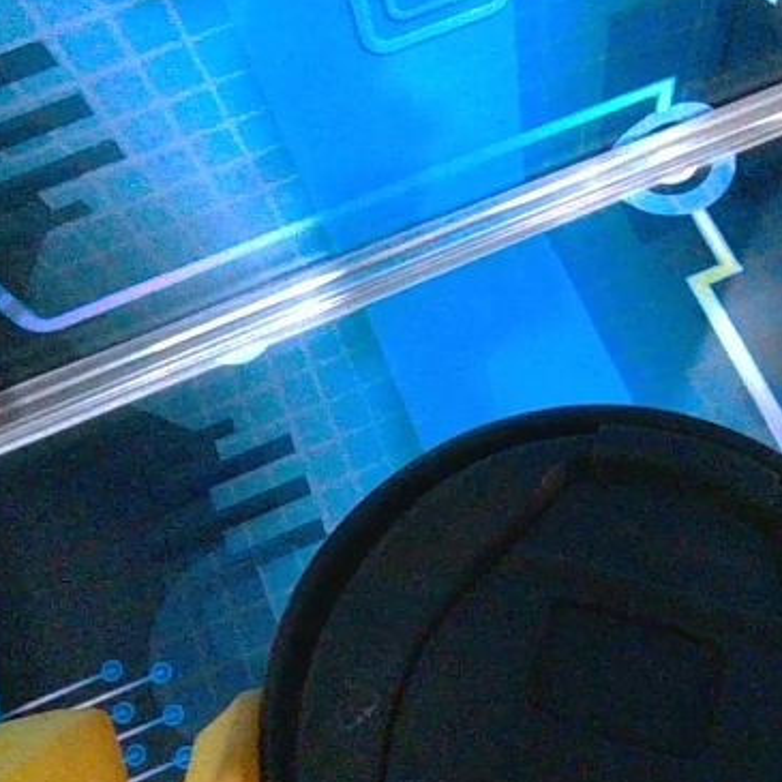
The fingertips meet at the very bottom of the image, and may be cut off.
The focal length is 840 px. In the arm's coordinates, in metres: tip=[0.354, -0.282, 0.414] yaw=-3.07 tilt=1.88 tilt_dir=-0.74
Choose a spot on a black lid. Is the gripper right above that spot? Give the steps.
Black lid: at (600, 705)
Going straight down, the gripper lands at: (519, 759)
Offset right in the picture ≈ -0.001 m
Offset up in the picture ≈ -0.003 m
Picture right, in the arm's axes = (cos(yaw), sin(yaw)) = (cos(-3.07), sin(-3.07)) = (-0.997, -0.072)
Picture up, in the arm's axes = (-sin(yaw), cos(yaw)) = (0.072, -0.997)
Move = offset right × picture right + offset up × picture up = -0.001 × (-0.997, -0.072) + (-0.003) × (0.072, -0.997) = (0.001, 0.003) m
Target = tip + move = (0.354, -0.282) + (0.001, 0.003) = (0.355, -0.279) m
Length of the move = √(0.001² + 0.003²) = 0.003 m
Lined up (within 0.02 m)? 0.003 < 0.02, so yes
